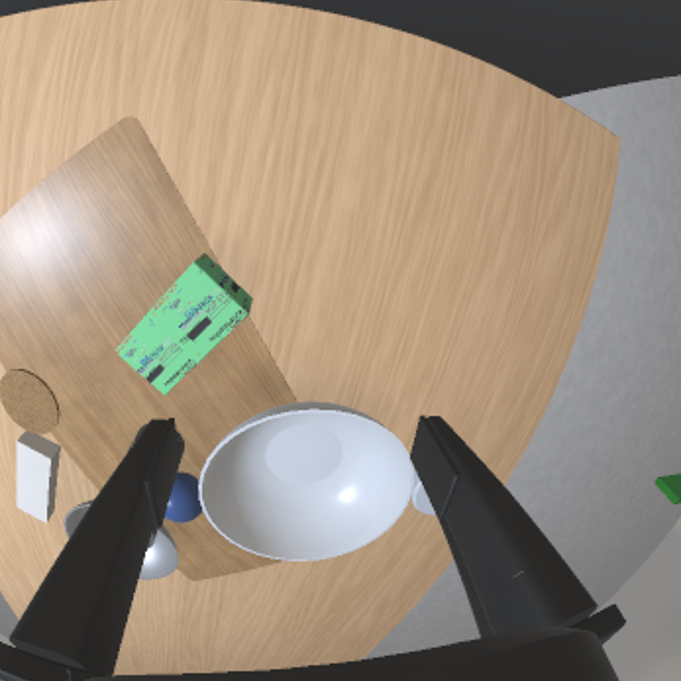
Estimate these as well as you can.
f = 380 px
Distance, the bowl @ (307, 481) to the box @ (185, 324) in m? 0.226
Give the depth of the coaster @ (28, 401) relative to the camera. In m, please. 0.314
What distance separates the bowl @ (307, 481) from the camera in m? 0.399
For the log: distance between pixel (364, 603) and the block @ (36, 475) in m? 0.530
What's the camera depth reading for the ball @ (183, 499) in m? 0.333
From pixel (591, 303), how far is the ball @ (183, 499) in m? 1.643
